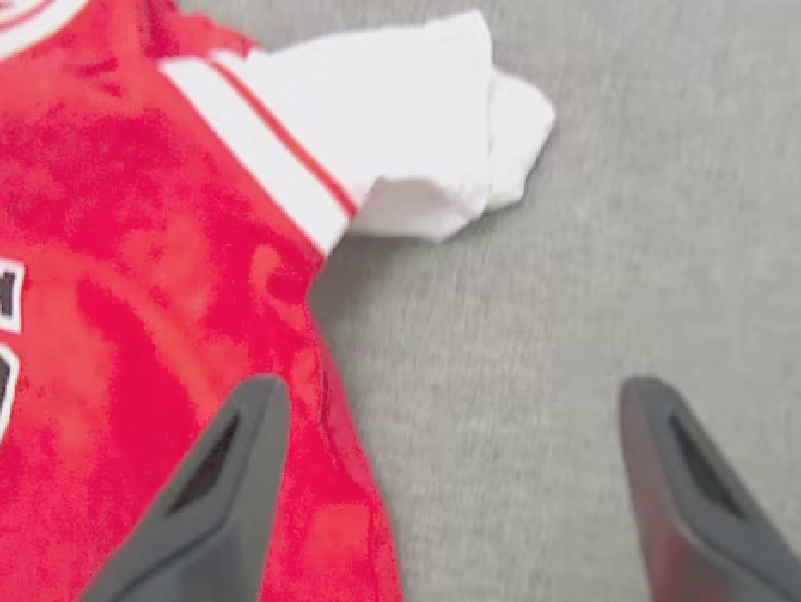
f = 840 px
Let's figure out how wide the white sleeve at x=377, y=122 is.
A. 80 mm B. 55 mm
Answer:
B. 55 mm
